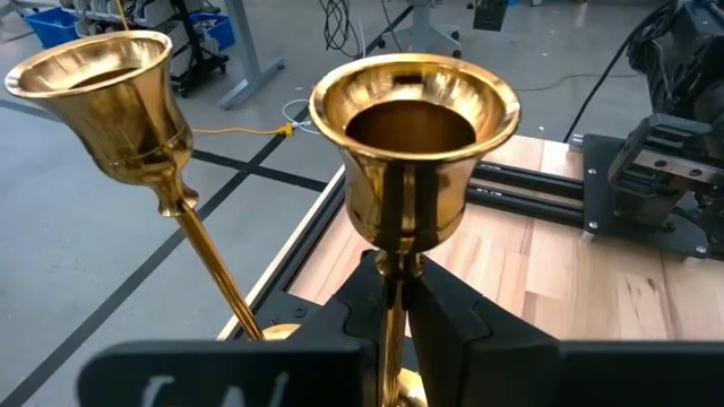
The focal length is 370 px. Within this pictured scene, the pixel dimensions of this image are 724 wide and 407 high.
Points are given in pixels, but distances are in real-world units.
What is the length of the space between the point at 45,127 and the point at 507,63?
126.81 inches

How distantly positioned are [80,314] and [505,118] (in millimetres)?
1745

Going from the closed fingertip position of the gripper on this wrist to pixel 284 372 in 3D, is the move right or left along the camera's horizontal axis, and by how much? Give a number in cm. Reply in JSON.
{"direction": "left", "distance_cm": 1.8}

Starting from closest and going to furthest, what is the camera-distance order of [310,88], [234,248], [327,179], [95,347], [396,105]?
[396,105] < [95,347] < [234,248] < [327,179] < [310,88]

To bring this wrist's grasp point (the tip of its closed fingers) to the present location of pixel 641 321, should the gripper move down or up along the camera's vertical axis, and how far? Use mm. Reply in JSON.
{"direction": "down", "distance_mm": 98}

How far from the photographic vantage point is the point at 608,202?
0.452 m

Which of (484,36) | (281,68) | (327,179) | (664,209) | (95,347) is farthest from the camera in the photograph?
(484,36)

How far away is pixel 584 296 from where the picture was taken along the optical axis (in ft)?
1.288

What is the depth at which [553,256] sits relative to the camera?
43.2 centimetres

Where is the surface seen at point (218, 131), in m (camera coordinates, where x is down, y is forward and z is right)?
(-0.461, 2.238, -0.896)

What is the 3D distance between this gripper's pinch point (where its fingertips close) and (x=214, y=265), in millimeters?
66

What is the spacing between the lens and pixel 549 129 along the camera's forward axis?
211.8 centimetres

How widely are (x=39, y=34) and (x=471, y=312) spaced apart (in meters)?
3.934

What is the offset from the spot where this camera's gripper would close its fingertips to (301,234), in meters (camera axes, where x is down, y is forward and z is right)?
(0.015, 0.345, -0.089)

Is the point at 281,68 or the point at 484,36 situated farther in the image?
the point at 484,36

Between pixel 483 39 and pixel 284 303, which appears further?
pixel 483 39

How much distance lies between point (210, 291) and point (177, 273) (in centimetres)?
19.3

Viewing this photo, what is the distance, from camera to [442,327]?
7.1cm

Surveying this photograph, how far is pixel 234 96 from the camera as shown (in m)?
2.461

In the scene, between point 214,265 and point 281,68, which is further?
point 281,68

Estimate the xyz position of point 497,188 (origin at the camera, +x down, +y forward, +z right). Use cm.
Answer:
(-2.6, 50.3, 18.2)

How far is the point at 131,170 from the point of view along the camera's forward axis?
8.7cm

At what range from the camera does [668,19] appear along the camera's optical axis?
0.452 meters

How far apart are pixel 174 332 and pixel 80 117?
1.443 metres

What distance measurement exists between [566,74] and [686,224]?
259.4 cm

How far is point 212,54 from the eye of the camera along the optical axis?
270.3cm

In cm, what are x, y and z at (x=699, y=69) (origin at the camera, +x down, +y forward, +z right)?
(-11.8, 31.2, 28.8)
